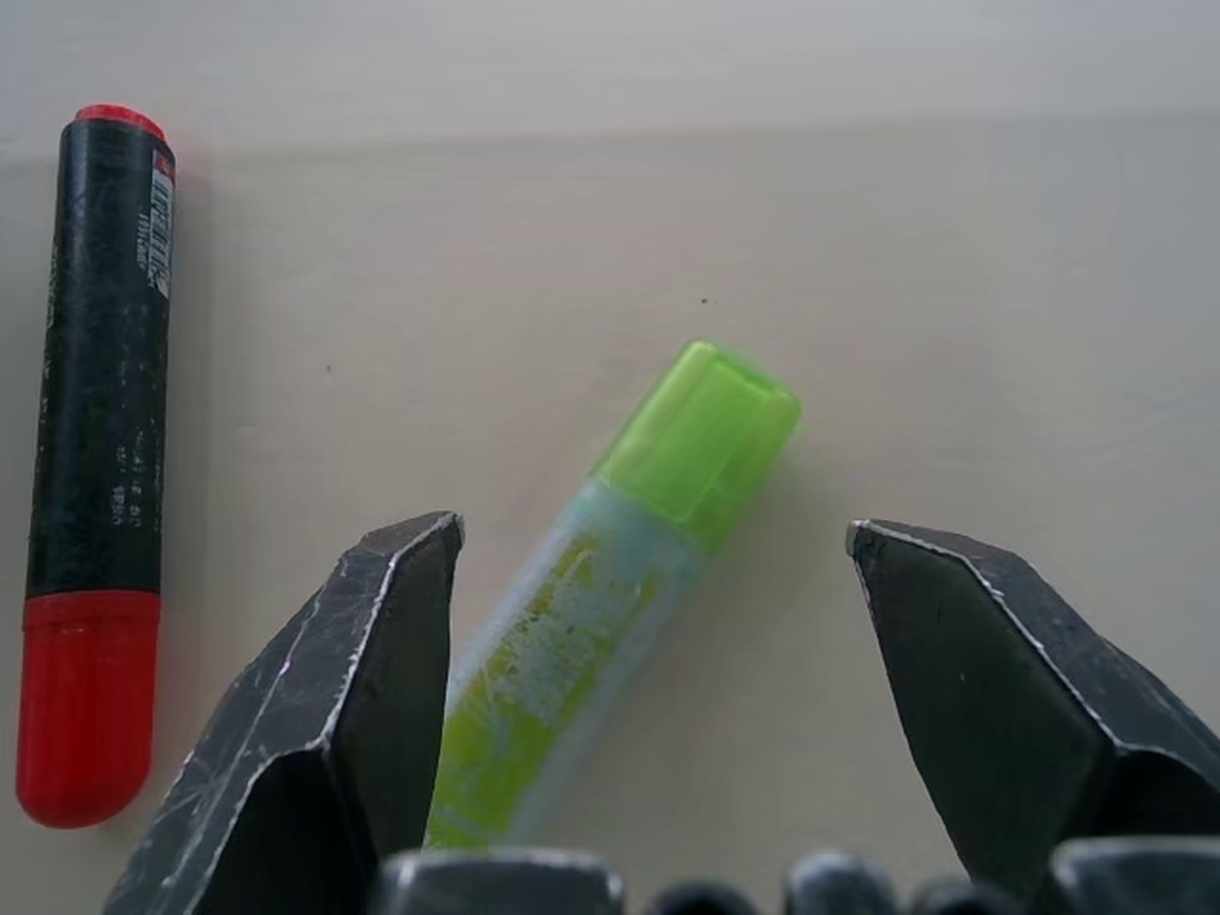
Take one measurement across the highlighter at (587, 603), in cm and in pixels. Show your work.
True span ≈ 2.3 cm
Edges: (528, 564), (650, 645)
Span in the image = √((650 − 528)² + (645 − 564)²) = 146 px
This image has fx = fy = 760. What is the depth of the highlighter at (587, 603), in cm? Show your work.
Depth = focal length × true span ÷ span in the image = 760 × 2.3 ÷ 146 = 12.0 cm
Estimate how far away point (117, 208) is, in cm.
13.3
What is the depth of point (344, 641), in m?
0.065
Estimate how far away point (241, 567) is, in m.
0.123
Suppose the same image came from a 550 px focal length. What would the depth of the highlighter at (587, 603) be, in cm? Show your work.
Depth = focal length × true span ÷ span in the image = 550 × 2.3 ÷ 146 = 8.7 cm
